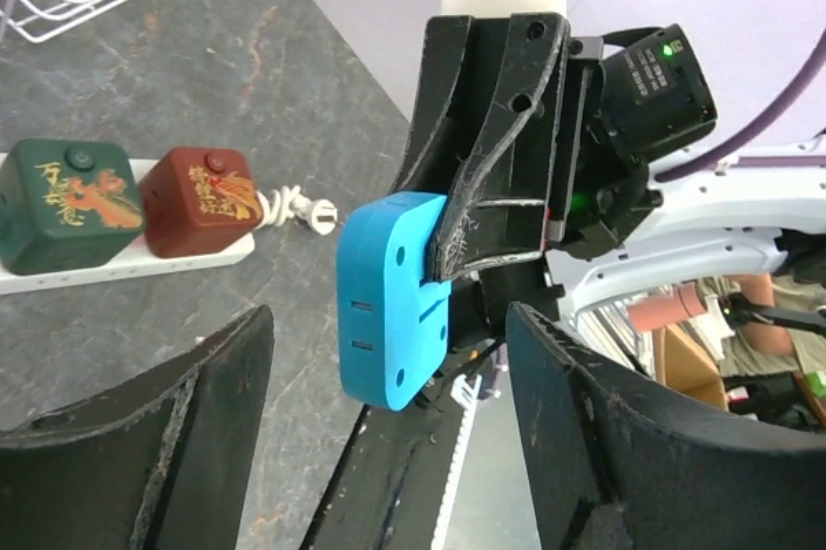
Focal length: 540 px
Trimming a strip off just one side edge, which side, left or right, would you crop to cut out the white power strip at [98, 275] but keep the blue plug at [388, 297]? -> left
A rangefinder aimed at the blue plug at [388, 297] accidentally measured the white power strip at [98, 275] instead. Is the resulting reading for the blue plug at [388, 297] too high or too low? -> too high
In a re-render with exponential distance fog, which would show stronger contrast, the blue plug at [388, 297] or the white power strip at [98, 275]? -> the blue plug
Tap the white power strip at [98, 275] on its side farthest from the blue plug at [388, 297]. Does it scoot right or left as the camera sees it? -> right
